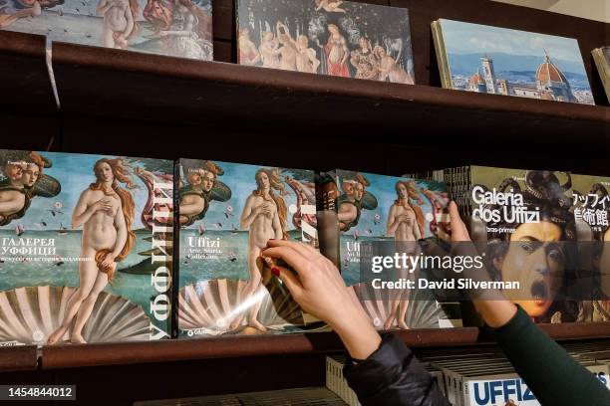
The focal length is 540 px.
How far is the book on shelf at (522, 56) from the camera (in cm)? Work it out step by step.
Edges: (435, 52), (585, 69)
Real size ~ 36.7 cm
Size in the image = sqrt((585 - 435)**2 + (69 - 52)**2) = 151 px
Distance = focal length * real size / size in the image = 540 * 36.7 / 151 = 131.2 cm
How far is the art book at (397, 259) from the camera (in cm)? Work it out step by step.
Edges: (388, 175), (388, 329)
Real size ~ 31.0 cm
Size in the image = 329 - 175 = 154 px
Distance = focal length * real size / size in the image = 540 * 31.0 / 154 = 108.7 cm
